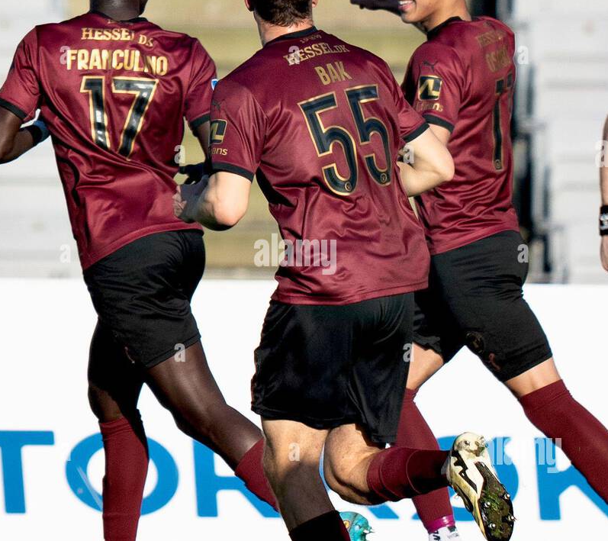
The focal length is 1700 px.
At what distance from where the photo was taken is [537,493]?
287 inches

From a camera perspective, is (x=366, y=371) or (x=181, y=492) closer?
(x=366, y=371)

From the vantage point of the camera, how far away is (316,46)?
4903mm

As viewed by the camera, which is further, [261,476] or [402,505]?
[402,505]

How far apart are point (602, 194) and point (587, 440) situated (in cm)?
141

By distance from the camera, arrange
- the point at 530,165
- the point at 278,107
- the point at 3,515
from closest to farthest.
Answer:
the point at 278,107
the point at 3,515
the point at 530,165

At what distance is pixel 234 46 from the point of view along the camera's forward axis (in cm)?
1195

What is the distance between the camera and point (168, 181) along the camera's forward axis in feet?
19.6

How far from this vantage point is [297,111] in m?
4.80

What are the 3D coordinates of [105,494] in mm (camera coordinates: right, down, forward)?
(-732, 828, 6268)

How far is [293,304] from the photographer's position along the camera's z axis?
16.0ft

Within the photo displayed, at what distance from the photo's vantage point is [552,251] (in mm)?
9939

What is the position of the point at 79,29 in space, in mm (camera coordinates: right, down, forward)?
(-777, -835, 5897)

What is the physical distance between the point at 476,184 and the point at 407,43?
5794 millimetres

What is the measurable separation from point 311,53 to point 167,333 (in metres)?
1.38

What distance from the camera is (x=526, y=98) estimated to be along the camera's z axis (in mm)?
11233

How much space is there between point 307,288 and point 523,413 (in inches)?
104

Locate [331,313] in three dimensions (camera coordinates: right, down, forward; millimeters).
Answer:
(78, 124, 4847)

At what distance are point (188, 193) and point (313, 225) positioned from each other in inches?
14.7

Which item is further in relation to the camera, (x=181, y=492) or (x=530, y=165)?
(x=530, y=165)

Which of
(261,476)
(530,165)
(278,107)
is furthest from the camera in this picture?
(530,165)

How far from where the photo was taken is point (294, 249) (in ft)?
15.8

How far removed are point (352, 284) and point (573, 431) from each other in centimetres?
161
